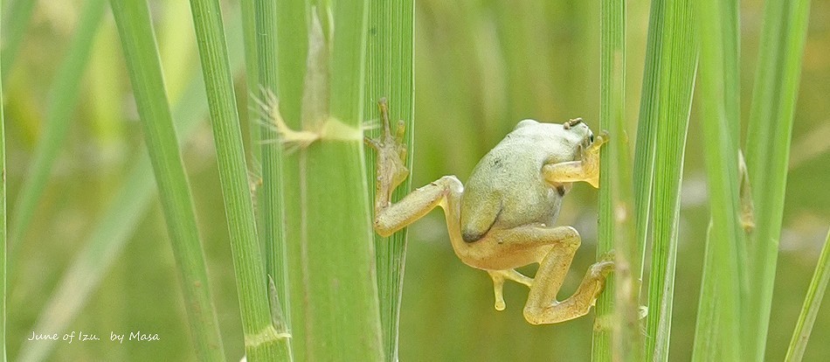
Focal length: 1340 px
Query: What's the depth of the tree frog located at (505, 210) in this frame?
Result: Around 272 mm.
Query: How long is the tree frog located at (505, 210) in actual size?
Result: Around 56 mm.
